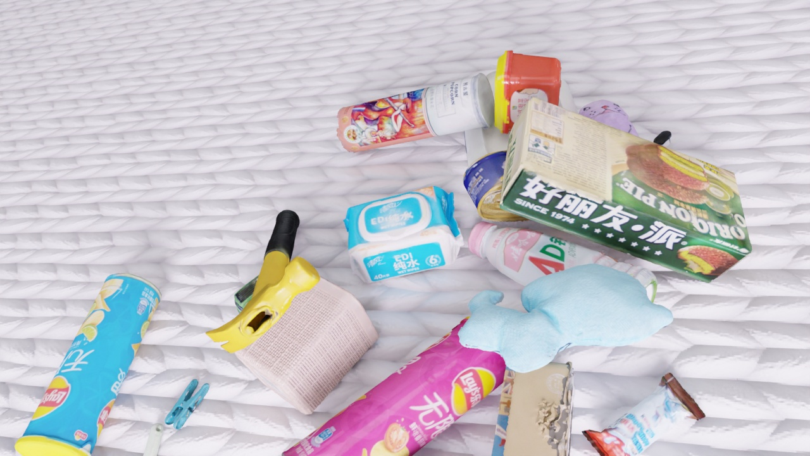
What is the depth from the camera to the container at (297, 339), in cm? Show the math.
Edge pixels: (268, 387), (357, 298)
Actual size across the line of sight ~ 12.9 cm
Size in the image = sqrt((357 - 268)**2 + (387 - 298)**2) = 126 px
Focal length ~ 580 px
Distance = focal length * actual size / size in the image = 580 * 12.9 / 126 = 59.4 cm
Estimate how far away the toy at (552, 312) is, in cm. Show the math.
Edge pixels: (461, 343), (646, 293)
Actual size across the line of sight ~ 16.6 cm
Size in the image = sqrt((646 - 461)**2 + (343 - 293)**2) = 192 px
Distance = focal length * actual size / size in the image = 580 * 16.6 / 192 = 50.1 cm
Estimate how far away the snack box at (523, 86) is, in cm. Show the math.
Edge pixels: (507, 50), (507, 133)
Actual size across the line of sight ~ 10.6 cm
Size in the image = 133 - 50 = 83 px
Distance = focal length * actual size / size in the image = 580 * 10.6 / 83 = 74.1 cm
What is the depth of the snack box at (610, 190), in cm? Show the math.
Edge pixels: (506, 149), (748, 236)
Actual size across the line of sight ~ 26.1 cm
Size in the image = sqrt((748 - 506)**2 + (236 - 149)**2) = 257 px
Distance = focal length * actual size / size in the image = 580 * 26.1 / 257 = 58.9 cm
